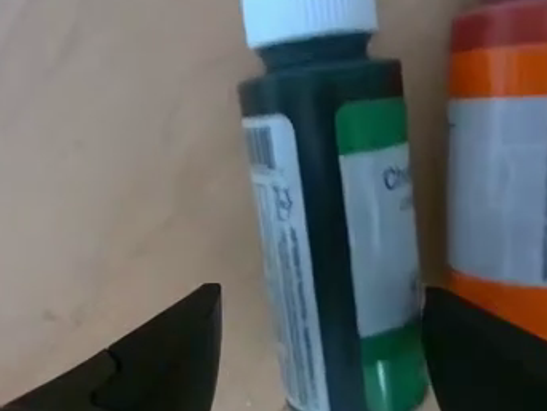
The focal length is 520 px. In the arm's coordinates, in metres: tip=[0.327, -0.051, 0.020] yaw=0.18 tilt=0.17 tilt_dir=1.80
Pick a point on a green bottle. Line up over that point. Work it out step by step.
Green bottle: at (339, 213)
Spot straight below the gripper: (319, 308)
Offset right in the picture ≈ 0.003 m
Offset up in the picture ≈ 0.022 m
Picture right, in the arm's axes = (cos(yaw), sin(yaw)) = (cos(0.18), sin(0.18)) = (0.984, 0.179)
Picture up, in the arm's axes = (-sin(yaw), cos(yaw)) = (-0.179, 0.984)
Move = offset right * picture right + offset up * picture up = 0.003 * (0.984, 0.179) + 0.022 * (-0.179, 0.984) = (-0.001, 0.022) m
Goal = tip + move = (0.327, -0.051) + (-0.001, 0.022) = (0.326, -0.029) m
Length of the move = sqrt((-0.001)^2 + 0.022^2) = 0.022 m
Lined up before moving (within 0.02 m)? 0.022 >= 0.02, so no
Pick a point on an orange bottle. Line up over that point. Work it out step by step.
Orange bottle: at (539, 151)
Spot straight below the gripper: (319, 308)
Offset right in the picture ≈ 0.041 m
Offset up in the picture ≈ 0.033 m
Picture right, in the arm's axes = (cos(yaw), sin(yaw)) = (cos(0.18), sin(0.18)) = (0.984, 0.179)
Picture up, in the arm's axes = (-sin(yaw), cos(yaw)) = (-0.179, 0.984)
Move = offset right * picture right + offset up * picture up = 0.041 * (0.984, 0.179) + 0.033 * (-0.179, 0.984) = (0.034, 0.040) m
Goal = tip + move = (0.327, -0.051) + (0.034, 0.040) = (0.361, -0.011) m
Length of the move = sqrt(0.034^2 + 0.040^2) = 0.052 m
Lined up before moving (within 0.02 m)? 0.052 >= 0.02, so no
